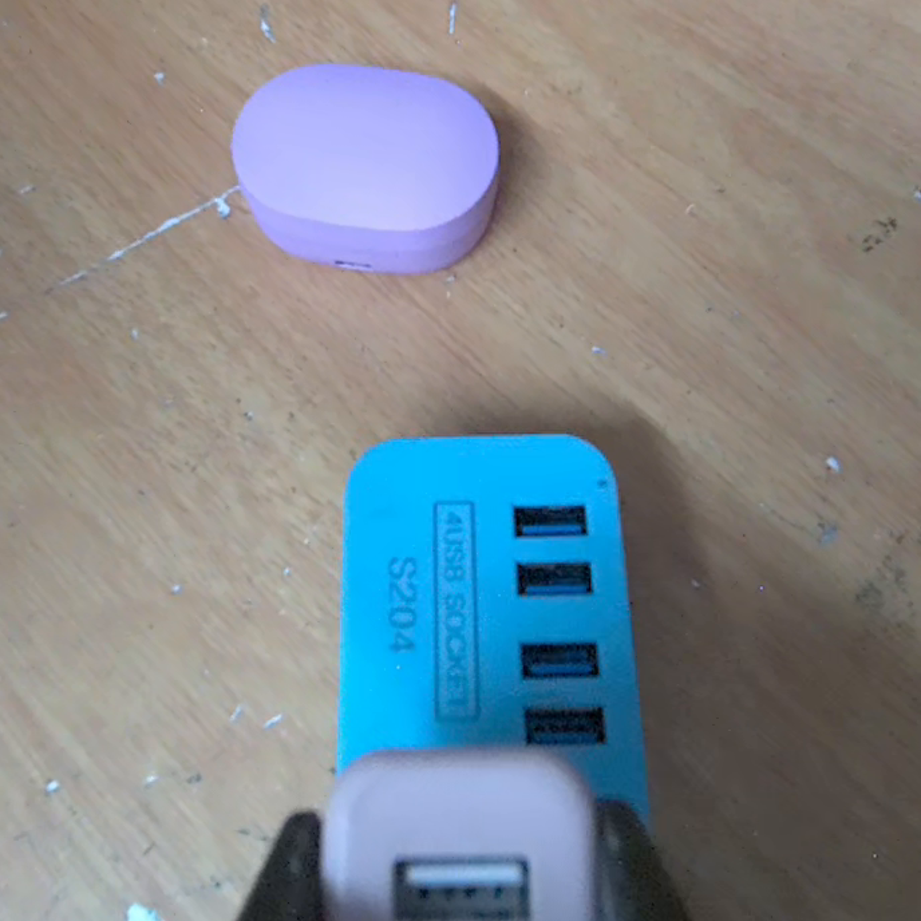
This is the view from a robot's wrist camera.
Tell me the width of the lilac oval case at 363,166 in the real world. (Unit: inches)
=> 2.3 inches
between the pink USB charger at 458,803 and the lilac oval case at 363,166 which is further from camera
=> the lilac oval case
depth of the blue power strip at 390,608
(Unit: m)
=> 0.147 meters
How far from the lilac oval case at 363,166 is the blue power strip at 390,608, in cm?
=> 9.3 centimeters
